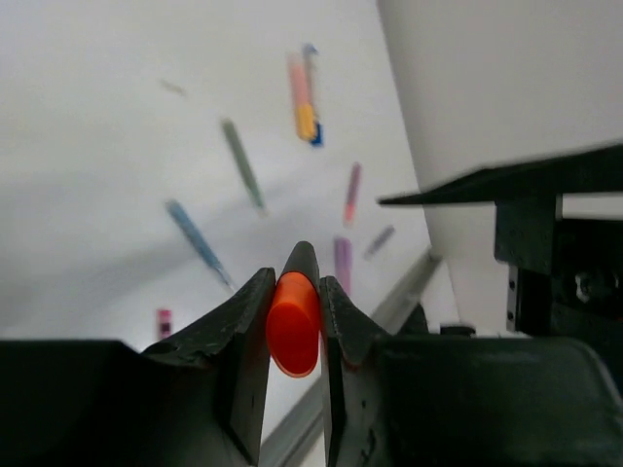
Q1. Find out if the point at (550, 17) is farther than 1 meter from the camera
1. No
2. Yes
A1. 1

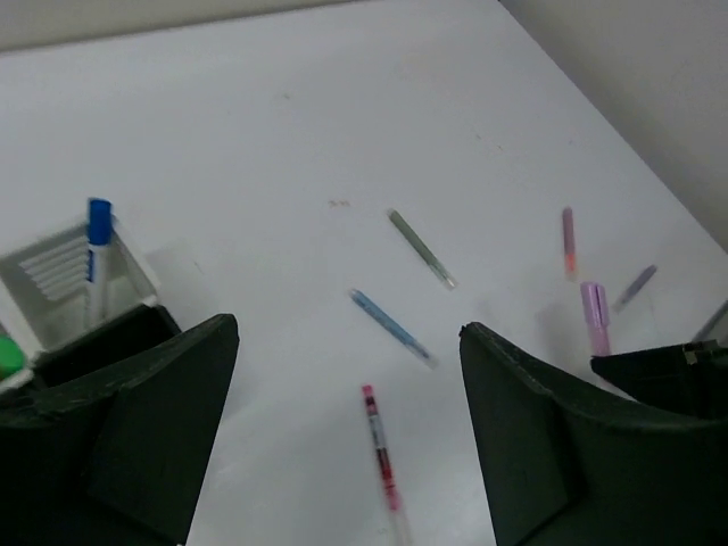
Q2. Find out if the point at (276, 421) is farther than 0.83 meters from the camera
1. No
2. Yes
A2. 1

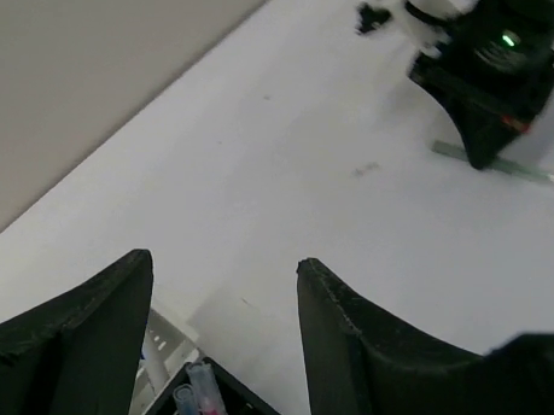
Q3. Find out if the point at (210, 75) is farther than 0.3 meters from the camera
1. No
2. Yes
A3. 2

